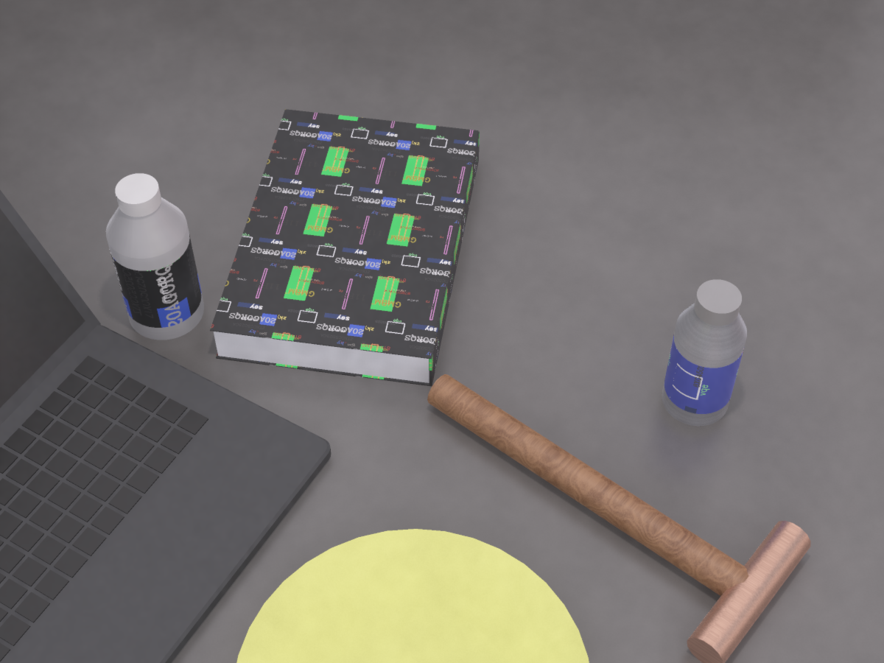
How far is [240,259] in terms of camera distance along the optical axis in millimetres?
1075

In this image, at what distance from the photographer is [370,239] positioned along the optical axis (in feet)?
3.57

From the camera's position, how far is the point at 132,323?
1.07 metres

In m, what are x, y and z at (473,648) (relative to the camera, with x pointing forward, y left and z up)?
(0.905, -0.020, -0.204)

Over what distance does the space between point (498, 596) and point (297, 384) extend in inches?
9.15

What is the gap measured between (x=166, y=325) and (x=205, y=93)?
10.95 inches

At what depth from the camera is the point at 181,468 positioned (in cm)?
98.2

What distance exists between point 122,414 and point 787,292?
51.5cm

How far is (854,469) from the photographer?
3.266 ft

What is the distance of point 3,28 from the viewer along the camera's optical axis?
129.9 cm

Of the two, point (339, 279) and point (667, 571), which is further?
point (339, 279)

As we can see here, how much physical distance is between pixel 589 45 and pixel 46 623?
703 mm

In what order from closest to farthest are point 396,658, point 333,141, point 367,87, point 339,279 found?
point 396,658, point 339,279, point 333,141, point 367,87

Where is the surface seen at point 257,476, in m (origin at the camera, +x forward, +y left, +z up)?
(0.978, 0.128, -0.101)

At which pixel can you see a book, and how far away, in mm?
(351, 248), 1082 mm

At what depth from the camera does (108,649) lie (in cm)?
89.7

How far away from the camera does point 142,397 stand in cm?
102.0

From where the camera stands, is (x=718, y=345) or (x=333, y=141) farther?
(x=333, y=141)

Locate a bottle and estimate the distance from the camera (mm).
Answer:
[705,355], 956 mm
